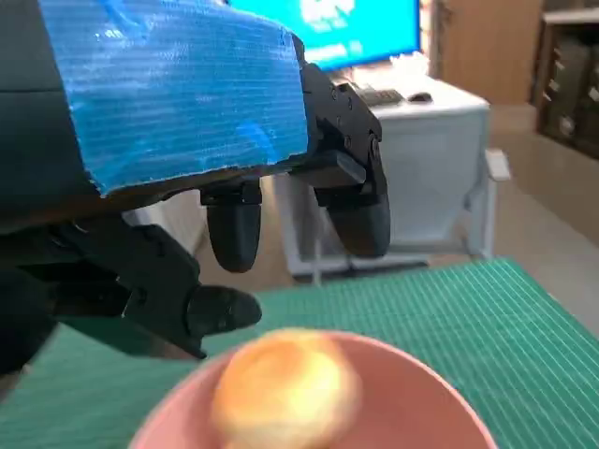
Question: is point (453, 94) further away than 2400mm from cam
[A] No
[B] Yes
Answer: A

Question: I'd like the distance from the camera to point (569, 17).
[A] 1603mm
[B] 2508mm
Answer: B

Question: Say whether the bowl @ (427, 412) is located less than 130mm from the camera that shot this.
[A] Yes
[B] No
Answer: B

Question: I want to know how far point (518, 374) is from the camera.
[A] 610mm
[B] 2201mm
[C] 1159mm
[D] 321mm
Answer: D

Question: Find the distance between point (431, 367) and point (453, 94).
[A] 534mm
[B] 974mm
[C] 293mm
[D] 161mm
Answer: B

